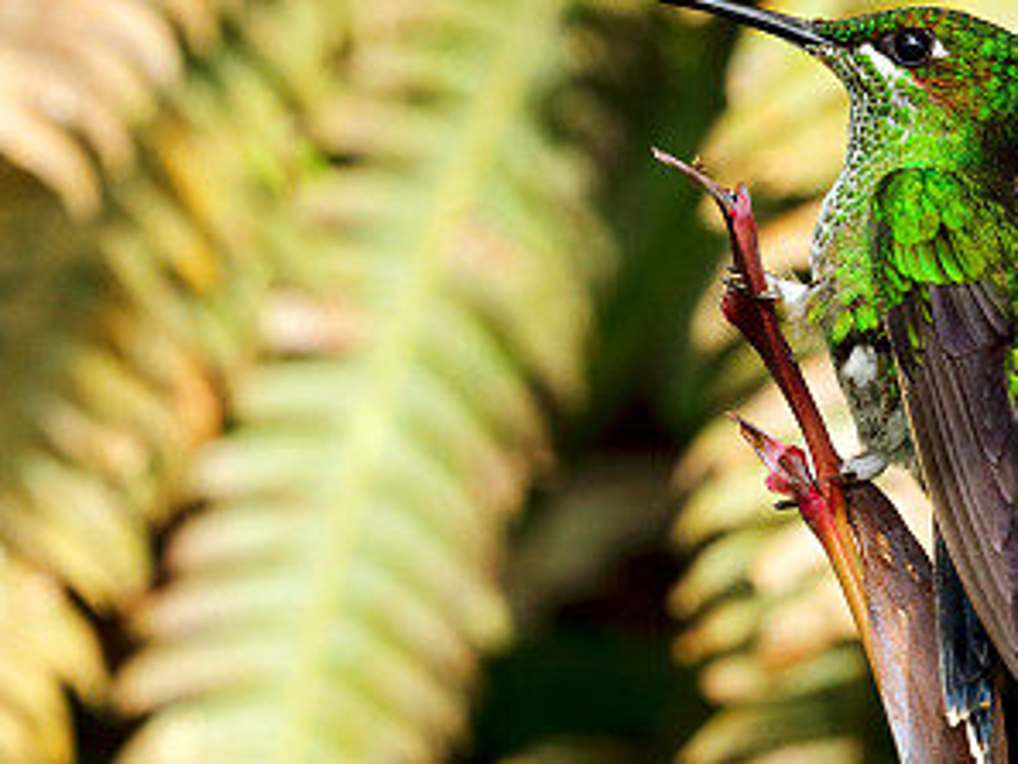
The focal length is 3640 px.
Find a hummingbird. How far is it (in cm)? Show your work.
Location: (934, 310)
Edge pixels: (879, 15), (982, 755)
Span in pixels = sqrt((982 - 879)**2 + (755 - 15)**2) = 747 px
Real span ~ 9.0 cm
Distance from the camera = focal length * real span / span in pixels = 3640 * 9.0 / 747 = 43.9 cm
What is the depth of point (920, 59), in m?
0.454
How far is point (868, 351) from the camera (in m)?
0.436
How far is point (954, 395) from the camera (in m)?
0.430
